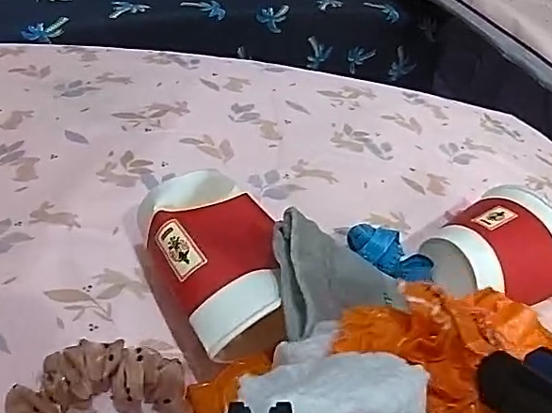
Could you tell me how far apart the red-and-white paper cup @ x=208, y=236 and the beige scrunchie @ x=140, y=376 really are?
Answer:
6.7 centimetres
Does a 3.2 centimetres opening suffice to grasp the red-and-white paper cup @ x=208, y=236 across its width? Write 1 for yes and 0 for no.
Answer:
0
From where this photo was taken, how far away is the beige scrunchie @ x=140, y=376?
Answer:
22.0 centimetres
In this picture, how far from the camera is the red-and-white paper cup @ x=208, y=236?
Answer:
24.8 centimetres
